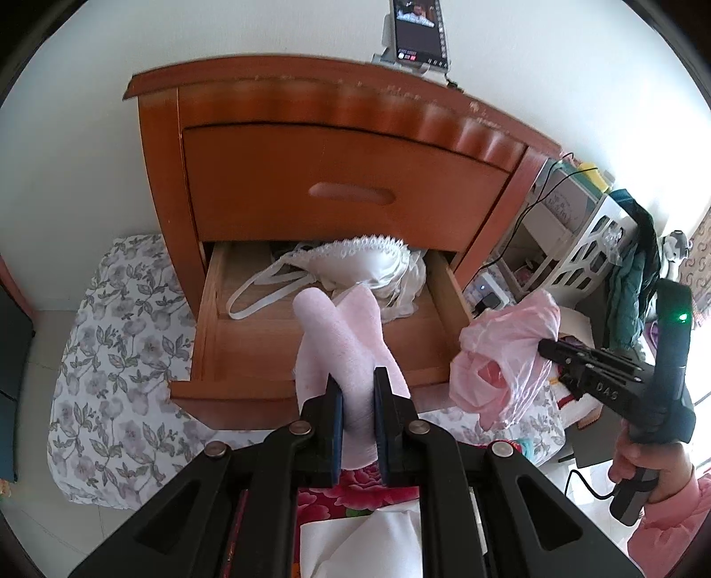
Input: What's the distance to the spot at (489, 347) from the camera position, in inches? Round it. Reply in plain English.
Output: The distance between the lens and the spot at (489, 347) is 9 in.
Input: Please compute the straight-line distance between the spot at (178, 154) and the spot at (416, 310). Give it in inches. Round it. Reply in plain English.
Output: The distance separating the spot at (178, 154) and the spot at (416, 310) is roughly 16 in.
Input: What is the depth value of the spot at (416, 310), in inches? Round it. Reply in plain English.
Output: The depth at the spot at (416, 310) is 17 in.
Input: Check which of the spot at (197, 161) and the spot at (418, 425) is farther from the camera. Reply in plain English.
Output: In terms of distance to the camera, between the spot at (197, 161) and the spot at (418, 425) the larger belongs to the spot at (197, 161).
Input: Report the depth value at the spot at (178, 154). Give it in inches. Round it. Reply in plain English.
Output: The depth at the spot at (178, 154) is 8 in.
